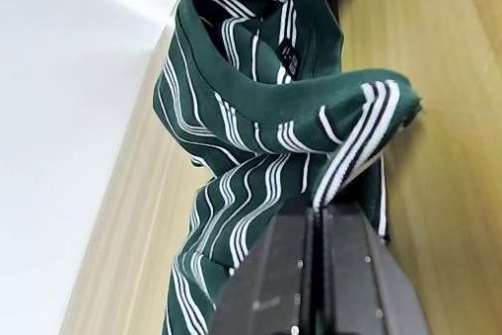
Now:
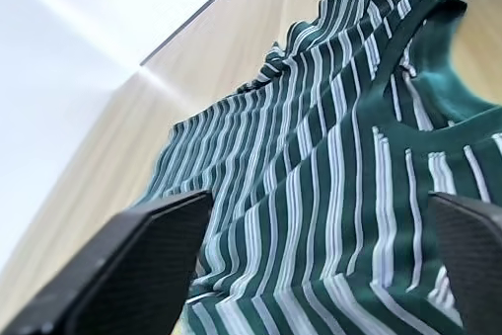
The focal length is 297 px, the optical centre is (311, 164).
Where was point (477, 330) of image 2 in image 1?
on the gripper
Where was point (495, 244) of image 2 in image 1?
on the gripper
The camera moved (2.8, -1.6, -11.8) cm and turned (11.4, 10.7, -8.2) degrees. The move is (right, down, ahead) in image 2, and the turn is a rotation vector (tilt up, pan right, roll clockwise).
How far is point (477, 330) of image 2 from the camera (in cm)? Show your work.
Match in image 1: it moves with the camera, so can't triangulate
Estimated depth ≈ 6.8 cm
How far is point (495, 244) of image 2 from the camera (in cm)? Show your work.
Match in image 1: it moves with the camera, so can't triangulate
Estimated depth ≈ 6.1 cm
